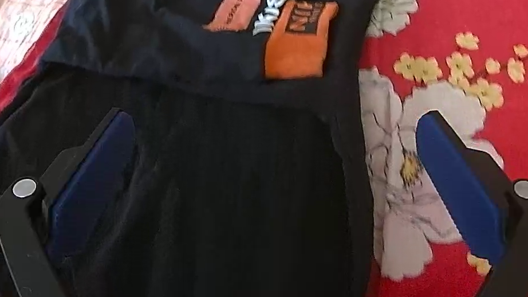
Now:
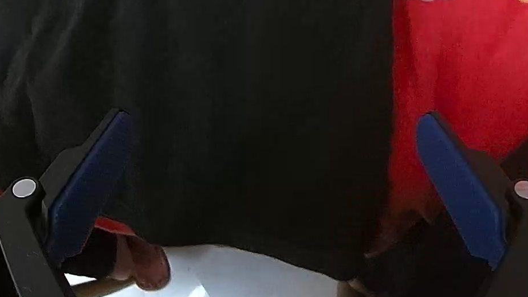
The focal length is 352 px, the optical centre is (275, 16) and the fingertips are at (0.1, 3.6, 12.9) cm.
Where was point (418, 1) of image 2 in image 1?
[389, 281]
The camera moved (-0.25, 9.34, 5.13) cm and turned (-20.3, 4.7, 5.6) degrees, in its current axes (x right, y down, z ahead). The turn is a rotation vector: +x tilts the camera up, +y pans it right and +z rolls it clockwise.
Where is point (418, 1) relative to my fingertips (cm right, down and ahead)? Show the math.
Same point in image 1: (389, 281)
Lens distortion: too large to triangulate
Depth by eye ≈ 16.3 cm
Right of the camera ≈ 7.1 cm
Down from the camera ≈ -0.7 cm
From the fingertips = (right, down, depth) − fingertips = (7.1, -0.7, 16.3) − (0.1, 3.6, 12.9) = (7.0, -4.3, 3.4) cm
Between the fingers? no
